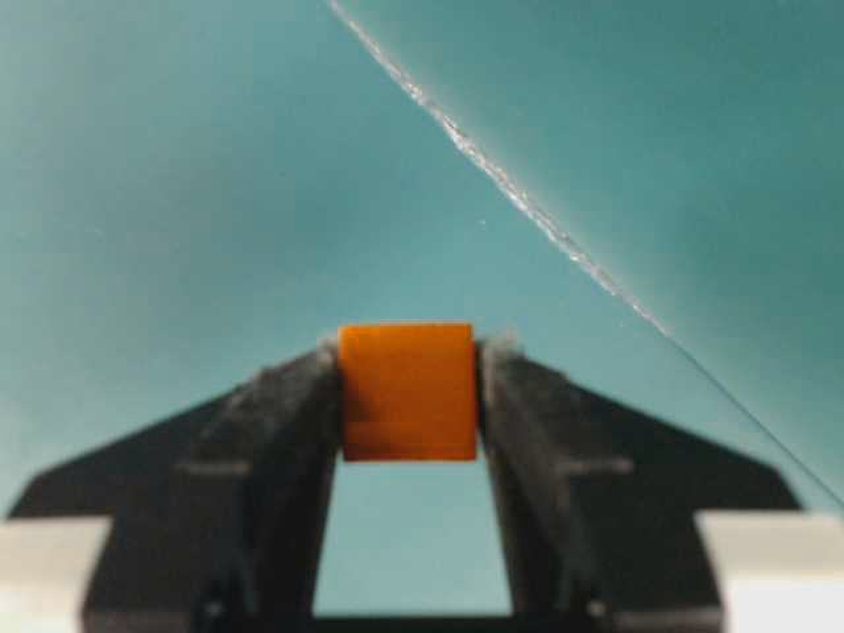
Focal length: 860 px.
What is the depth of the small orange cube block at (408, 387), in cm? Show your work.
Real size ~ 2.2 cm
Endpoints: (406, 324), (411, 461)
Size in pixels = sqrt((411 - 406)**2 + (461 - 324)**2) = 137 px
Depth = focal length * real size / size in pixels = 860 * 2.2 / 137 = 13.8 cm
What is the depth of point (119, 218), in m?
0.315
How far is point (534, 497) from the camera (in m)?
0.105
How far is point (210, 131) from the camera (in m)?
0.316
